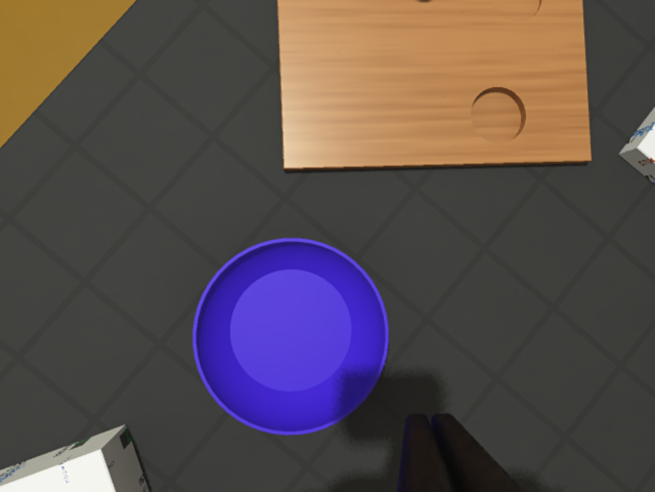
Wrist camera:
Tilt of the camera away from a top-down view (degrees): 5 degrees
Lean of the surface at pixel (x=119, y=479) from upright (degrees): 0 degrees
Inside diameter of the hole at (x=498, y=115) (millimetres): 33 millimeters
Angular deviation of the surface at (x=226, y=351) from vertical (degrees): 45 degrees
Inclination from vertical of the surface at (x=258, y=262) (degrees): 37 degrees
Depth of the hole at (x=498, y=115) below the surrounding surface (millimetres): 7 millimeters
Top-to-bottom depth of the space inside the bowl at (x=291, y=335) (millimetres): 26 millimeters
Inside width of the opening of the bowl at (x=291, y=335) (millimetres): 98 millimeters
